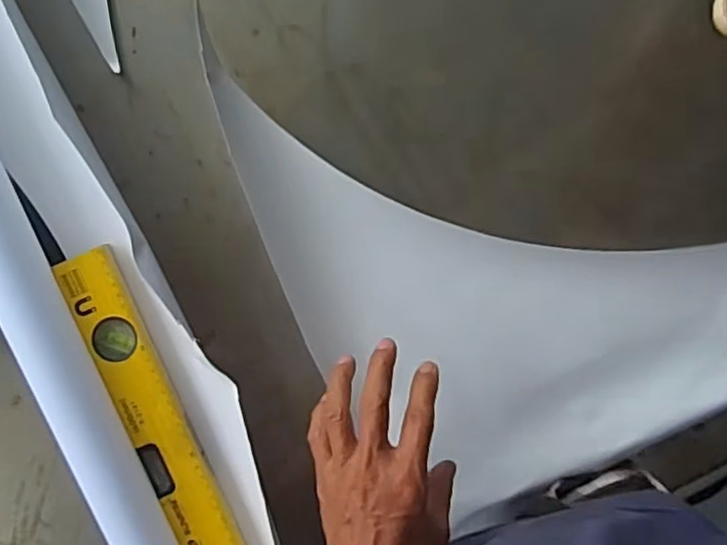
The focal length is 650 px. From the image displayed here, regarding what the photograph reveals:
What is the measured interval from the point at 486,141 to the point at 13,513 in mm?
528

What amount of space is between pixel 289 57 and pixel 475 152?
178 millimetres

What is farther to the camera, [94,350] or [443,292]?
[443,292]

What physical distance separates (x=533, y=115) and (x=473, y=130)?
1.97 inches

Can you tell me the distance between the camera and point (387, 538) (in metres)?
0.445

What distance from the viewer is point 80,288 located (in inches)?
20.11

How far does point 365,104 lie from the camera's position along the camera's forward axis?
1.846ft

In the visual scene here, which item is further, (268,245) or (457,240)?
(457,240)

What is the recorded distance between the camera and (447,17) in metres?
0.566

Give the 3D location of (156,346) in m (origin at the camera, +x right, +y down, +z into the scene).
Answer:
(-0.179, 0.064, 0.541)

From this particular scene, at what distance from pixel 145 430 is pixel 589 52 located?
48.1 centimetres

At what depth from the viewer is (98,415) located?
1.680 ft

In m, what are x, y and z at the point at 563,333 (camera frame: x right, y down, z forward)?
(0.163, 0.051, 0.598)

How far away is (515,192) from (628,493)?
0.822ft

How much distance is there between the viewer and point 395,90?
567 millimetres

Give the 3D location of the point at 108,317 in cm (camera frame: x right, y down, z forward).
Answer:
(-21.5, 3.8, 52.0)

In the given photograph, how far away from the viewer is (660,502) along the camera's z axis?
53.3 centimetres

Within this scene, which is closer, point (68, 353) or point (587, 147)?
point (68, 353)

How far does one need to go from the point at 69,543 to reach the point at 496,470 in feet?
1.251

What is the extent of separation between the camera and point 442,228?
57.7 centimetres

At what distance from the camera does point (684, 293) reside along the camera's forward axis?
0.613 meters
